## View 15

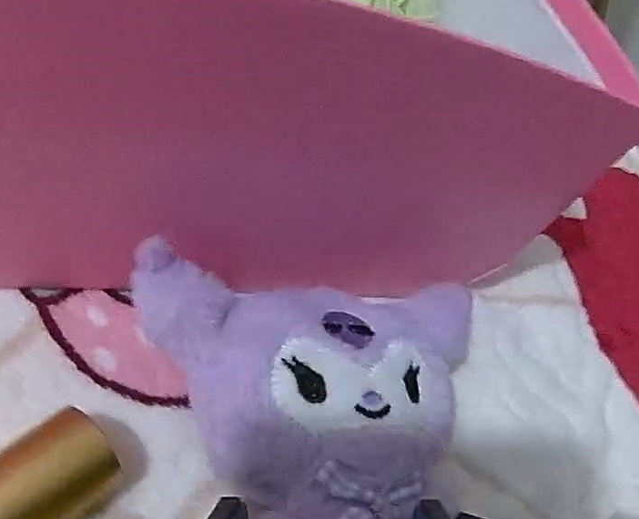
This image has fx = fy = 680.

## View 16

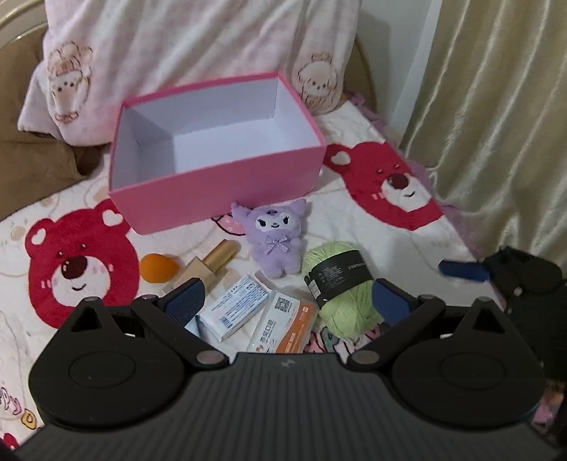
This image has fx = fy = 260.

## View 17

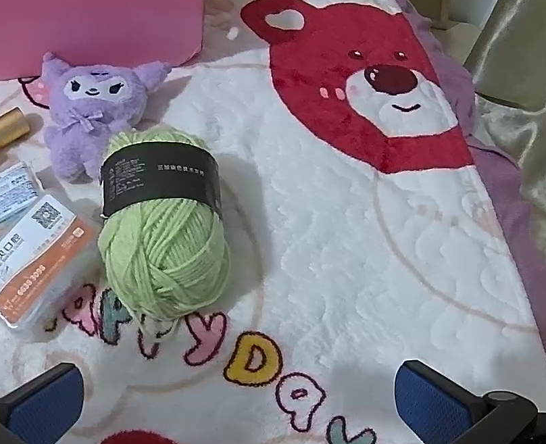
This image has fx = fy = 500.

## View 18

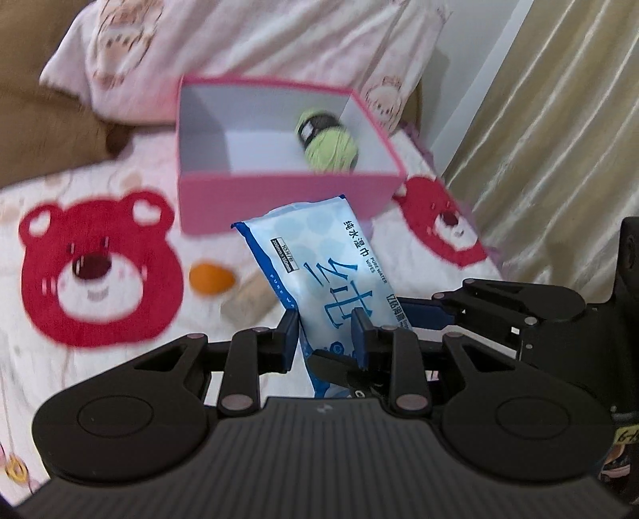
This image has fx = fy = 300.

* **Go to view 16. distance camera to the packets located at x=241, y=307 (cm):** 30.3
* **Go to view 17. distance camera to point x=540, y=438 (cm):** 7.9
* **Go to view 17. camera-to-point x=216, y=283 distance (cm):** 28.7
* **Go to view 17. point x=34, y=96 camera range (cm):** 38.0
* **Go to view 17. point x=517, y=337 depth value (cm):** 32.4
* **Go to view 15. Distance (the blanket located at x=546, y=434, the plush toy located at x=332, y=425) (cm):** 11.0
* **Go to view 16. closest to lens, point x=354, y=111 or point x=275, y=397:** point x=275, y=397
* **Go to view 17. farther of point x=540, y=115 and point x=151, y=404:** point x=540, y=115
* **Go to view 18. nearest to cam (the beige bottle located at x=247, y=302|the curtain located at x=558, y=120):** beige bottle
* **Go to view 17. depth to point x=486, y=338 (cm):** 32.1
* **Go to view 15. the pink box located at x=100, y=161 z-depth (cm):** 15.1
